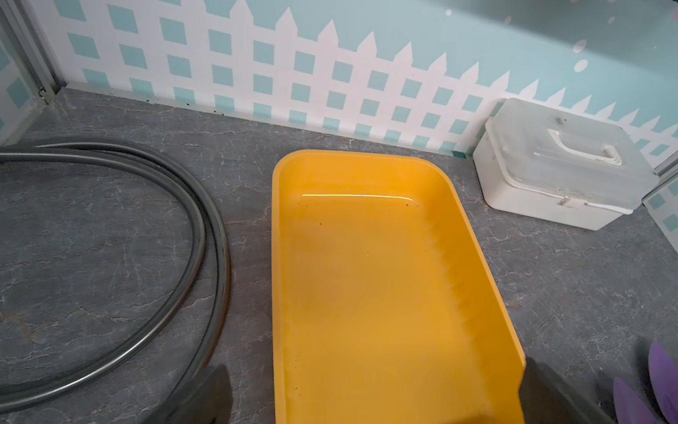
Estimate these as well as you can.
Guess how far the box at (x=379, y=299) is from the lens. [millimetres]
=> 384 millimetres
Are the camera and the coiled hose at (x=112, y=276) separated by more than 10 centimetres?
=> Yes
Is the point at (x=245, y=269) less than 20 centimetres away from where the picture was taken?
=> No
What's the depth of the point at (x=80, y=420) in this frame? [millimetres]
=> 281 millimetres
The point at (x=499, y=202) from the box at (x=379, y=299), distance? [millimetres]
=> 283 millimetres
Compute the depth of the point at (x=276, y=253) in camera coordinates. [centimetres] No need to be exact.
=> 32 centimetres
